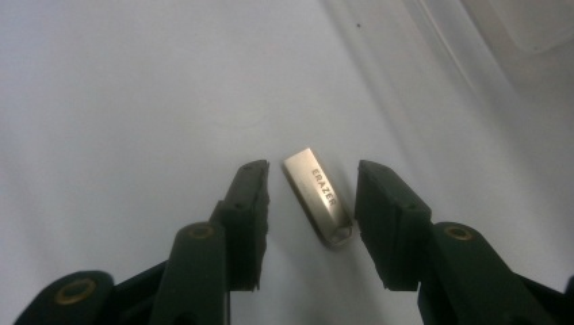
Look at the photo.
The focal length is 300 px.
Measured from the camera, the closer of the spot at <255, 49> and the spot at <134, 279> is the spot at <134, 279>.
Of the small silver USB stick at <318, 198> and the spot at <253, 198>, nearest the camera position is the spot at <253, 198>.
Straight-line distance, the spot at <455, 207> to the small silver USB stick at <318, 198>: 5.6 centimeters.
